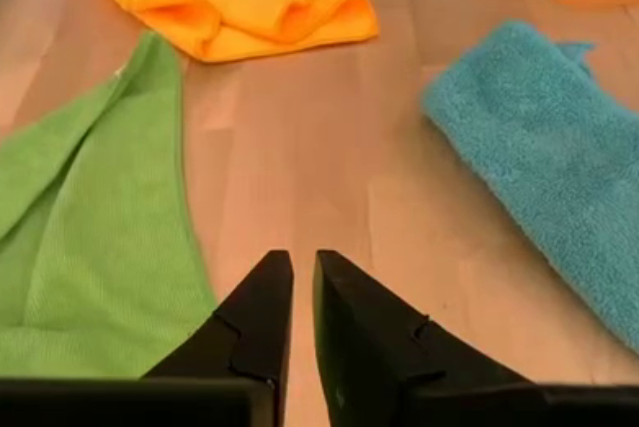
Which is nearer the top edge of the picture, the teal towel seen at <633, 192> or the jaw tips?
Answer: The teal towel seen at <633, 192>.
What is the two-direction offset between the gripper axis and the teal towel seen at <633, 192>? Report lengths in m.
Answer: Right 0.184 m; down 0.038 m.
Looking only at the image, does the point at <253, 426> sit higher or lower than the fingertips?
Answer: Lower.
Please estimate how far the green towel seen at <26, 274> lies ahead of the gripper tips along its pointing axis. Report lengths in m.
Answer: Approximately 0.190 m.
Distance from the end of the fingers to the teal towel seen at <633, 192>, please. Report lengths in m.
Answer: Approximately 0.245 m.
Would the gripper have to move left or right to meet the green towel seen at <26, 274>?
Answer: Left.
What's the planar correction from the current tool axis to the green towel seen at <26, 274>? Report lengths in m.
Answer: Left 0.151 m; down 0.105 m.
